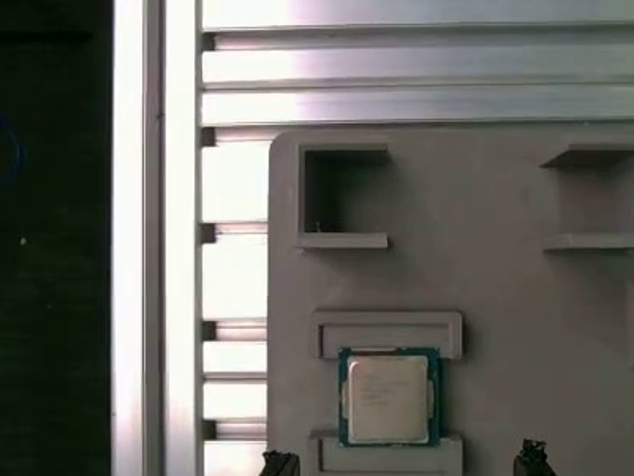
Distance of pixel 301,68 from camera < 16 in?
1: Yes 2: No
Answer: 1
How far away does pixel 392,122 sit from the point where this was shot?
1: 10 in 2: 6 in
Answer: 1
What distance is pixel 595,187 from the camera at?
1: 40 in 2: 19 in 3: 82 in 4: 9 in
Answer: 4
At what distance from the camera does pixel 188,89 appear?
1: 7 in 2: 10 in 3: 4 in
Answer: 2
Give me the difference in range between pixel 2,177 and pixel 568,418, the first being farther.
1: 59 in 2: 37 in 3: 95 in 4: 23 in
Answer: 2
For this image, determine the depth of pixel 90,318.
1: 22 in 2: 45 in 3: 5 in 4: 10 in
Answer: 2
Kindly provide the distance between pixel 568,418 and pixel 392,122.
1: 3 in 2: 4 in 3: 5 in 4: 8 in
Answer: 3
